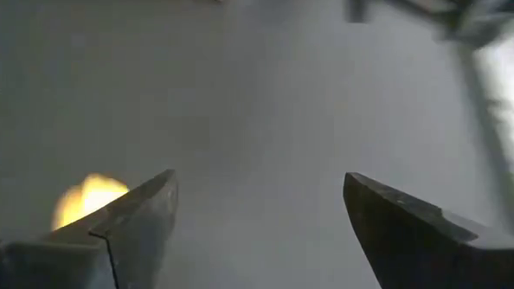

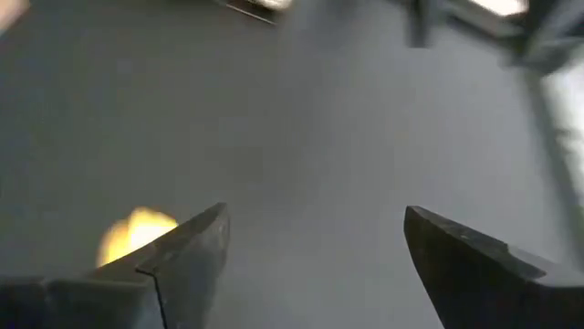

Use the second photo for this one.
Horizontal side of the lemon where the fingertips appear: right
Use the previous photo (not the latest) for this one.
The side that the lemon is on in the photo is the left.
